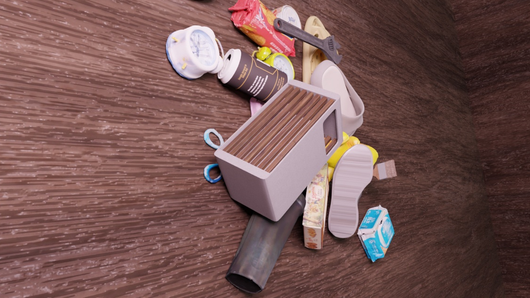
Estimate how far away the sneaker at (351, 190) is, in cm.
104.0
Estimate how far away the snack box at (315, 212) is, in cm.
93.2
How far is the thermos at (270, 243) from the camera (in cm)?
80.0
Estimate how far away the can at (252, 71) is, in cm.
84.2
